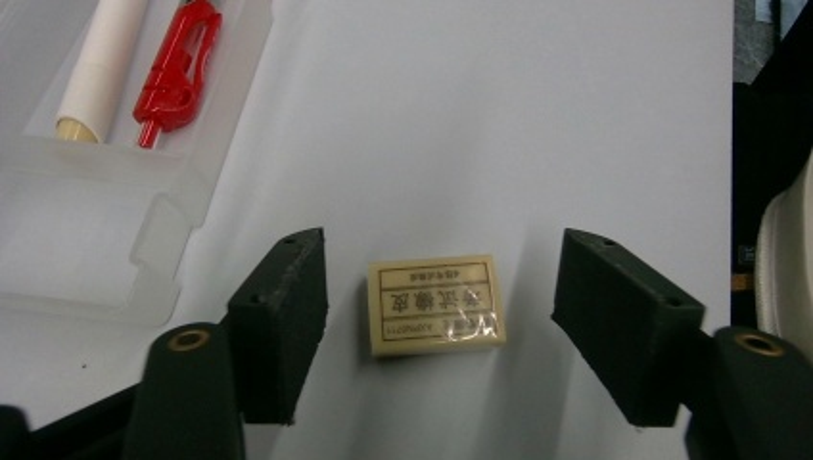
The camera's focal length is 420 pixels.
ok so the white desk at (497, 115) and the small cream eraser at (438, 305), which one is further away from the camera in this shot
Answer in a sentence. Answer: Between the small cream eraser at (438, 305) and the white desk at (497, 115), the one that lies farther from the camera is the white desk.
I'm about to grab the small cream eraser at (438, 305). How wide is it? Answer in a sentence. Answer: Side to side, the width of the small cream eraser at (438, 305) is about 0.9 inches.
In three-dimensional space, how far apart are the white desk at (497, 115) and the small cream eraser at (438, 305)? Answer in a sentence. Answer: The white desk at (497, 115) and the small cream eraser at (438, 305) are 2.8 inches apart.
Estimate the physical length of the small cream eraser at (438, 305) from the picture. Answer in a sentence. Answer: Tip to tip, the small cream eraser at (438, 305) measures about 1.3 inches.
